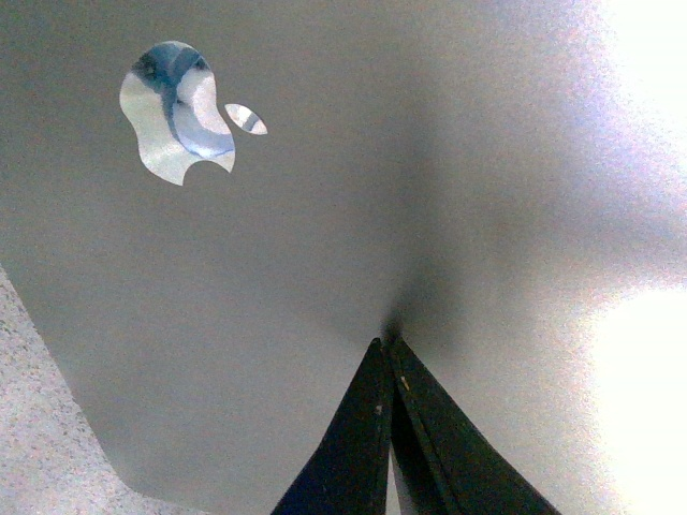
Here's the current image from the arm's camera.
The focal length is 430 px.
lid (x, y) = (376, 215)
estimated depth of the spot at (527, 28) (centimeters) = 7
